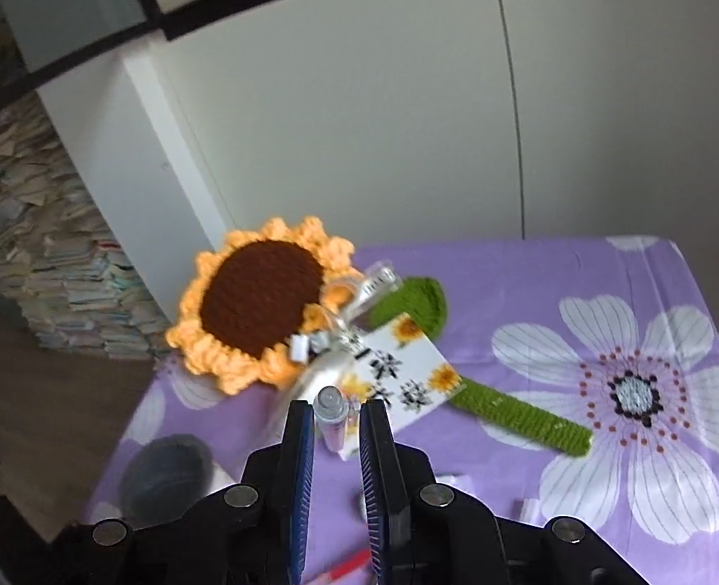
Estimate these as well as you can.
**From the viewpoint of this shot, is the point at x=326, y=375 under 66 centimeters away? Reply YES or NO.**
YES.

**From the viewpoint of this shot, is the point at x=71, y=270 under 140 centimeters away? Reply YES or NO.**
YES.

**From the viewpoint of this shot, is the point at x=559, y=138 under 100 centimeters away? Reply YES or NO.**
YES.

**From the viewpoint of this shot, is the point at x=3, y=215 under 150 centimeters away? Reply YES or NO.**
YES.

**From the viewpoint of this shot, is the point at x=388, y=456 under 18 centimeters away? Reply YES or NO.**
YES.

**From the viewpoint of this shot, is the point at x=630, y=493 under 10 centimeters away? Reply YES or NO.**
NO.

